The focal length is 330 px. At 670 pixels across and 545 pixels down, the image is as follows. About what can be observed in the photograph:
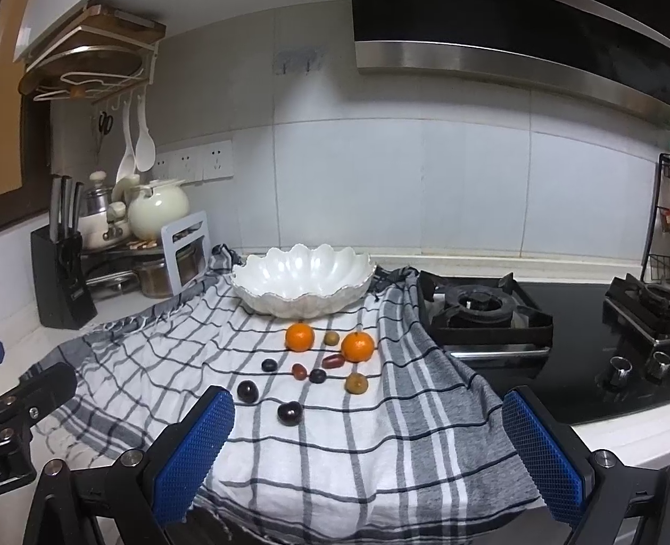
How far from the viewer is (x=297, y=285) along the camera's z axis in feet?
2.312

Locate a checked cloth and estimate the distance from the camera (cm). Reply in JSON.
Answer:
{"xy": [342, 435], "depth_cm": 32.3}

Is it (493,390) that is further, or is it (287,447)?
(493,390)

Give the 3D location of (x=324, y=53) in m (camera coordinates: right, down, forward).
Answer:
(-0.035, -0.495, 0.621)

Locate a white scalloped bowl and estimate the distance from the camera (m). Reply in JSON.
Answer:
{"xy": [305, 278], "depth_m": 0.728}

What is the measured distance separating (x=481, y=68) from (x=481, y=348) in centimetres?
51.8

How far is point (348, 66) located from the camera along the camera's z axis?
24.69 inches

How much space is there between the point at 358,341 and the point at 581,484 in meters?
0.396

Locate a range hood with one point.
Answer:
(523, 3)

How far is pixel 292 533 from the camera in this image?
26.5 cm

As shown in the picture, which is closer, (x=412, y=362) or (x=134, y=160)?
(x=412, y=362)

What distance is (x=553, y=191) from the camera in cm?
64.6

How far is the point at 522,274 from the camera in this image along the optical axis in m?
0.713

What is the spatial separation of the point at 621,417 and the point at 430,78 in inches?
28.40

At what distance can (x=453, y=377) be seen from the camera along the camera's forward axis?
368 mm

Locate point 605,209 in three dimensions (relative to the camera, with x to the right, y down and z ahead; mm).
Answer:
(694, -179, 627)

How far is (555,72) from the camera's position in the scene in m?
0.457

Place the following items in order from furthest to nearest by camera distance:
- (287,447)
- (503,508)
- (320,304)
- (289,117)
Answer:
(289,117) → (320,304) → (287,447) → (503,508)

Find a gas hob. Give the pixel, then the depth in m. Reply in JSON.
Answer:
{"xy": [550, 318], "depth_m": 0.405}

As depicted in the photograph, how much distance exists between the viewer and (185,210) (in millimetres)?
714

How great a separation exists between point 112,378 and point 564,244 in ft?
3.287
